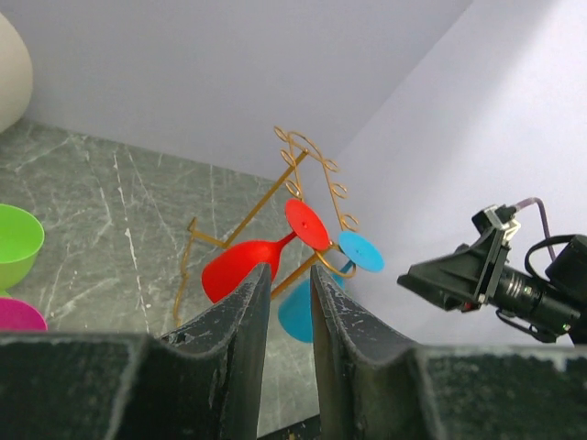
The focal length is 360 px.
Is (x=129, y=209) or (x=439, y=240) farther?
(x=439, y=240)

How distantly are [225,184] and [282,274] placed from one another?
312mm

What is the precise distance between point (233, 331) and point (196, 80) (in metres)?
0.842

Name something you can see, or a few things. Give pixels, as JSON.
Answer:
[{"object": "rack", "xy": [288, 174]}]

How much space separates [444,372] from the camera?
36mm

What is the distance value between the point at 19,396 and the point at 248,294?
0.078 metres

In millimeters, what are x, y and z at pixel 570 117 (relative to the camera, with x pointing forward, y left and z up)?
(754, -589, 223)

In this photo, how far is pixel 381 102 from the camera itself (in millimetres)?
1085

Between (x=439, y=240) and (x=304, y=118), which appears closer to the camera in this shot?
(x=439, y=240)

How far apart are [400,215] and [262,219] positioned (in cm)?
38.6

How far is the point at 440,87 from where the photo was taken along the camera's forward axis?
963 mm

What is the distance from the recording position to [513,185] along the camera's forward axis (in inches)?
31.99

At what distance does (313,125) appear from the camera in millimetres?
1064

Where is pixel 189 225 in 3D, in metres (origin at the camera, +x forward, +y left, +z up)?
(0.816, 0.235, -0.008)

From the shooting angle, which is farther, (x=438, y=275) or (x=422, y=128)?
(x=422, y=128)

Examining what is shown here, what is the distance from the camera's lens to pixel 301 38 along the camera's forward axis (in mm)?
832

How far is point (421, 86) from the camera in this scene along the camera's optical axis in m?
1.006

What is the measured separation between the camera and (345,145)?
1.183m
